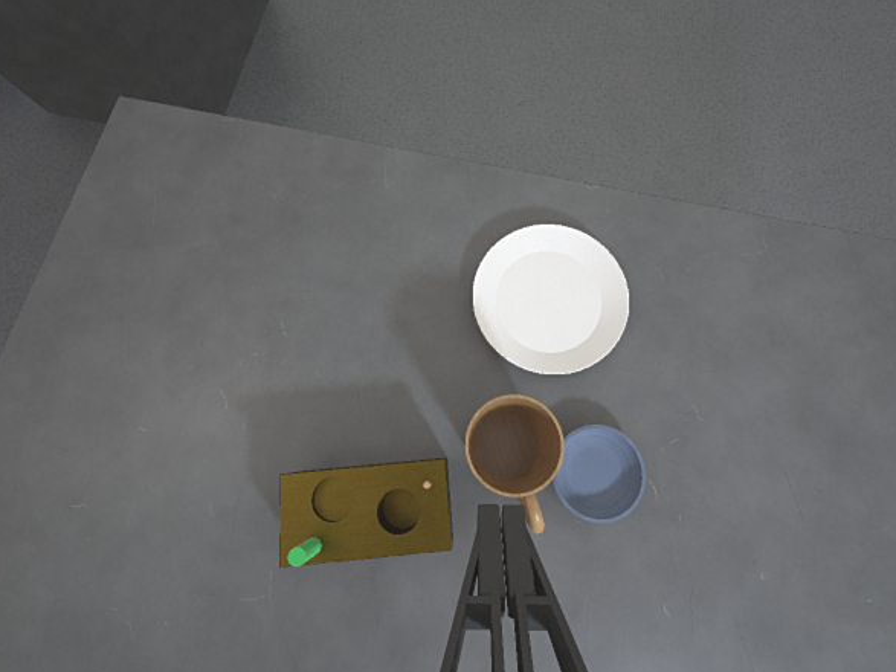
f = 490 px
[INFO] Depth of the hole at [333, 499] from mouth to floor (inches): 0.3
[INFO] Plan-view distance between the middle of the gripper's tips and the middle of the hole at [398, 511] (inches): 2.7
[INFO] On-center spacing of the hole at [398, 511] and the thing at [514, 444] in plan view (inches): 3.9
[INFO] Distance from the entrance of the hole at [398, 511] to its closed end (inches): 1.2
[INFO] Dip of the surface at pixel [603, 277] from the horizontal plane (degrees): 30
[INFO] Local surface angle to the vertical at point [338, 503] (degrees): 90
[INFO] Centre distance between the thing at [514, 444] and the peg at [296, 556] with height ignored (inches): 6.6
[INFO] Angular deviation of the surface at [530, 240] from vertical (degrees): 58
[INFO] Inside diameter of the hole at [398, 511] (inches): 1.3
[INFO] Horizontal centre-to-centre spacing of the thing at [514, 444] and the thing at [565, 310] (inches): 5.6
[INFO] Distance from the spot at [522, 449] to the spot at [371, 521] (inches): 5.6
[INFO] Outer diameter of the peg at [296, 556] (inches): 0.5
